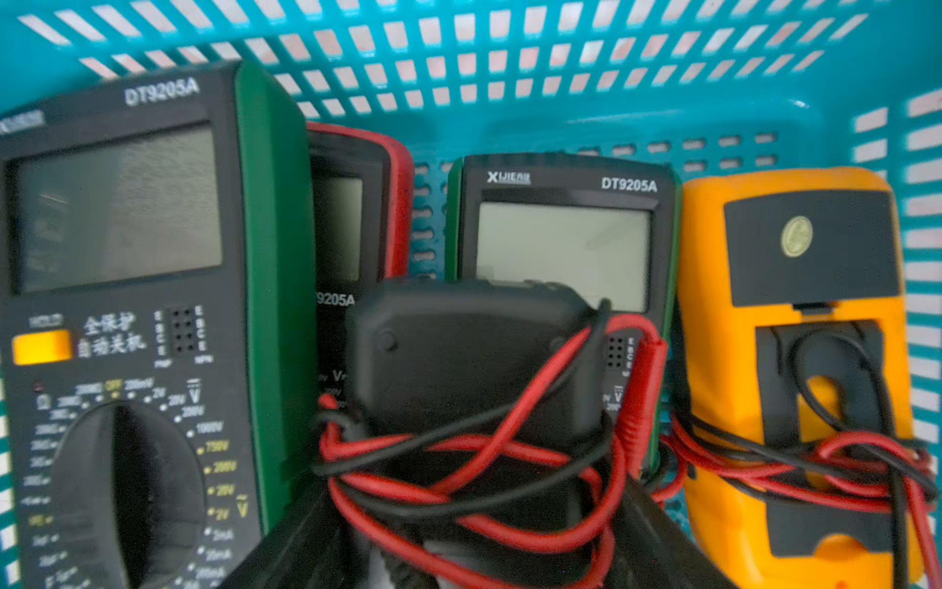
Input: How far ahead of the fingertips, in the direction they point, is the basket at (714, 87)?
A: 20 cm B: 10 cm
Output: B
Input: How far ahead of the fingertips, in the direction they point, is the green multimeter at (551, 217)?
A: 3 cm B: 1 cm C: 2 cm D: 6 cm
Output: D
Input: How far ahead of the fingertips, in the direction they point, is the orange multimeter at (790, 271)?
A: 1 cm B: 4 cm C: 2 cm D: 8 cm
Output: B
Input: How far ahead of the fingertips, in the direction they point, is the red multimeter at (361, 164)?
A: 6 cm B: 3 cm C: 12 cm D: 25 cm
Output: A
Input: How much should the claw move across and up or down to aim at the orange multimeter at (790, 271)?
A: right 11 cm, up 4 cm B: left 11 cm, down 4 cm C: left 11 cm, up 4 cm D: right 11 cm, down 4 cm
Output: A
Input: Please report the left/right offset of the red multimeter at (361, 164) from the gripper.
A: right 4 cm B: left 4 cm
Output: B
